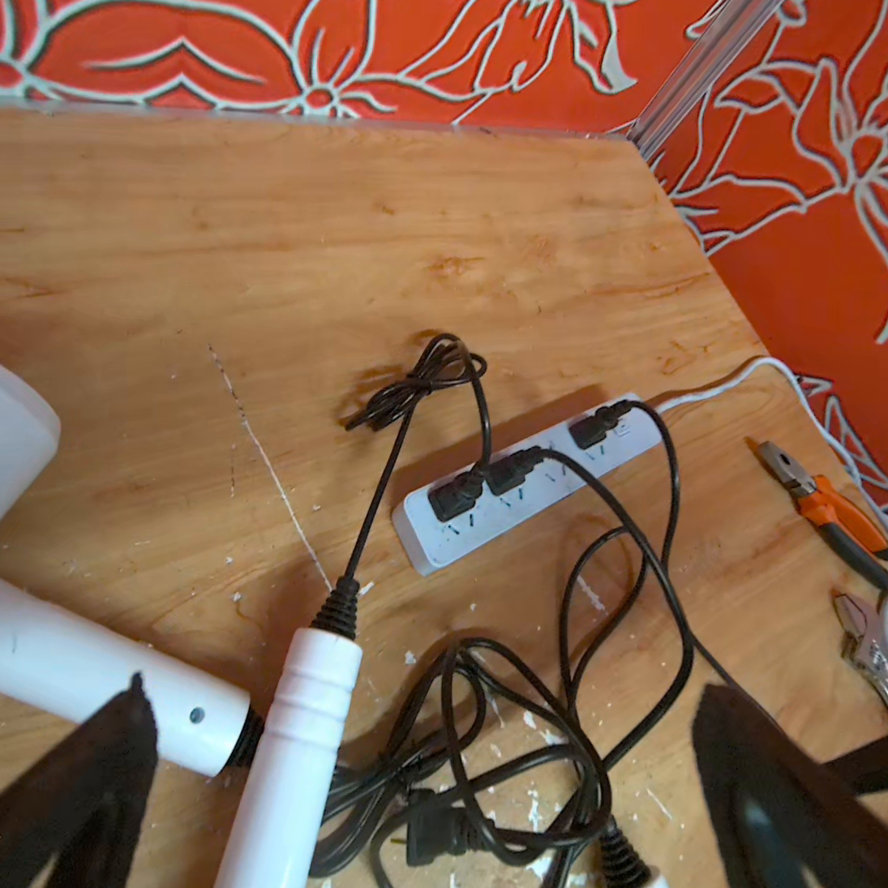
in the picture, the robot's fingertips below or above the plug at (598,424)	Below
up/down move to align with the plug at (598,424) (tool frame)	4 inches down
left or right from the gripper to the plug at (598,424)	Right
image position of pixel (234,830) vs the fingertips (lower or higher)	Lower
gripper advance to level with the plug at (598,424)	11 inches
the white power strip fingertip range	9 inches
